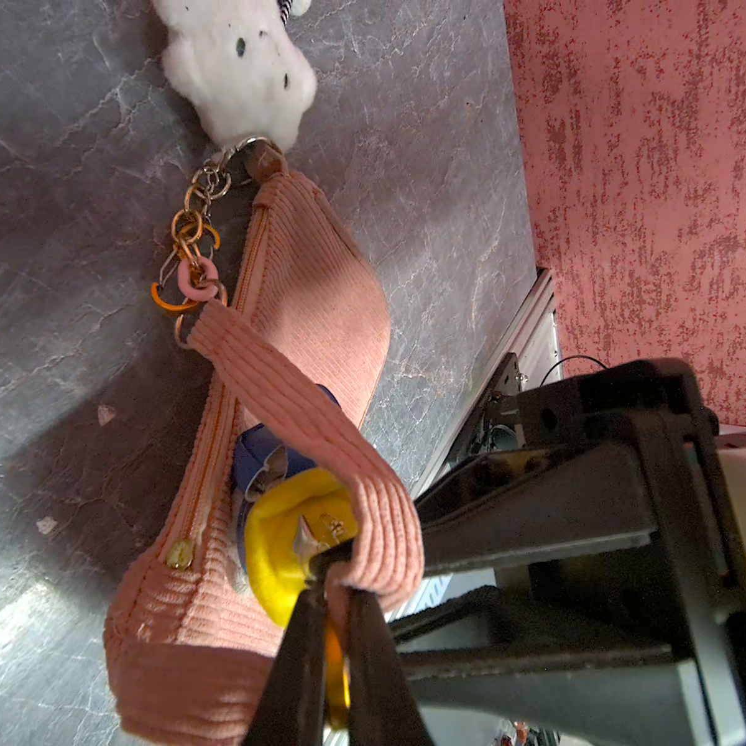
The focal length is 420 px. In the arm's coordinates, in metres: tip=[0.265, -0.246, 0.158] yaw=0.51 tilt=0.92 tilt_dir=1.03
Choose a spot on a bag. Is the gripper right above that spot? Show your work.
Bag: at (301, 332)
Spot straight below the gripper: (97, 474)
Error right in the image ~ 0.109 m
Error up in the image ~ 0.062 m
Image right, in the arm's axes = (cos(yaw), sin(yaw)) = (cos(0.51), sin(0.51)) = (0.873, 0.488)
Image up, in the arm's axes = (-sin(yaw), cos(yaw)) = (-0.488, 0.873)
Move = error right * image right + error up * image up = 0.109 * (0.873, 0.488) + 0.062 * (-0.488, 0.873) = (0.065, 0.107) m
New position = tip + move = (0.265, -0.246) + (0.065, 0.107) = (0.330, -0.139) m
Length of the move = sqrt(0.065**2 + 0.107**2) = 0.125 m
Lined up (within 0.02 m)? 0.125 >= 0.02, so no
